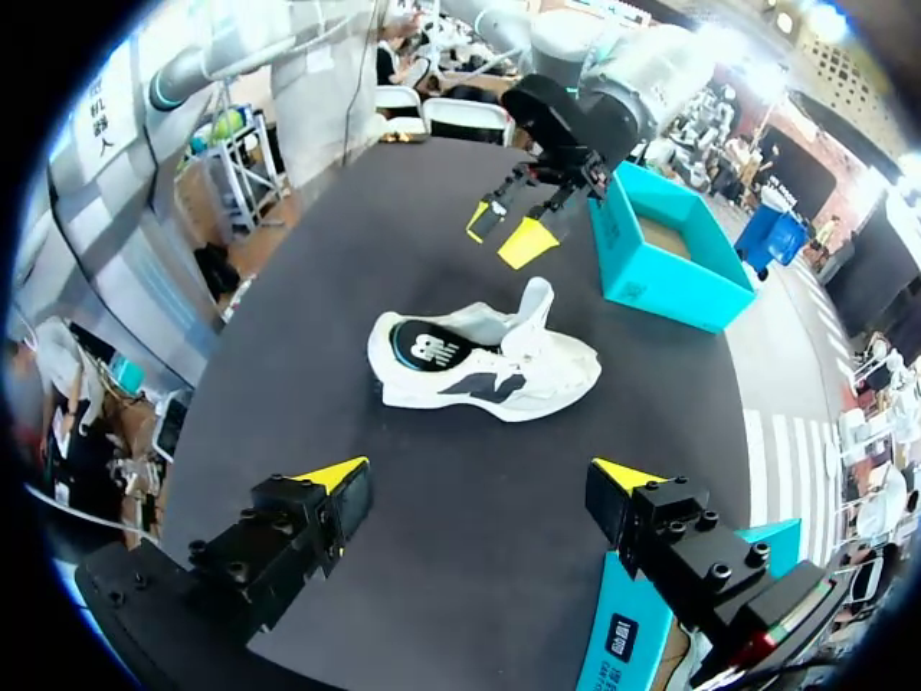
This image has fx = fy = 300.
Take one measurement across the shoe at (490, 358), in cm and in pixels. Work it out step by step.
Physical span ≈ 24.8 cm
Edges: (382, 384), (575, 338)
Apparent span = √((575 − 382)² + (384 − 338)²) = 198 px
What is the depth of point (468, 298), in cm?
46.7
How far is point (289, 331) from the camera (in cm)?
40.0
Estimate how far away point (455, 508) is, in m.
0.32
